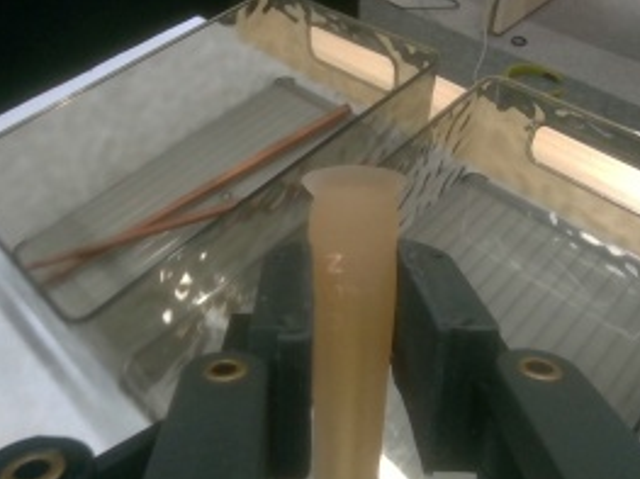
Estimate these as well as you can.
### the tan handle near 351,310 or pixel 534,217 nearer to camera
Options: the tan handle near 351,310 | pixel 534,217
the tan handle near 351,310

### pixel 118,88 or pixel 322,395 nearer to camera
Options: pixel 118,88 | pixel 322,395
pixel 322,395

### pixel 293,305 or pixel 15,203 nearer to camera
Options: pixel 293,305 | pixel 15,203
pixel 293,305

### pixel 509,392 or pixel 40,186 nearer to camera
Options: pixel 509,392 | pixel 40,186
pixel 509,392

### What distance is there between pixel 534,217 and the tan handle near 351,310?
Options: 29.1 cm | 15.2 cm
29.1 cm

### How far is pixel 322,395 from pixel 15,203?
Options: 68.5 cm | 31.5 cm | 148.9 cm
31.5 cm

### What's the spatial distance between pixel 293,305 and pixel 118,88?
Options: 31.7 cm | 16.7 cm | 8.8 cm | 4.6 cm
31.7 cm

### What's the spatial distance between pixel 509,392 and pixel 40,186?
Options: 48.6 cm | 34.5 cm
34.5 cm

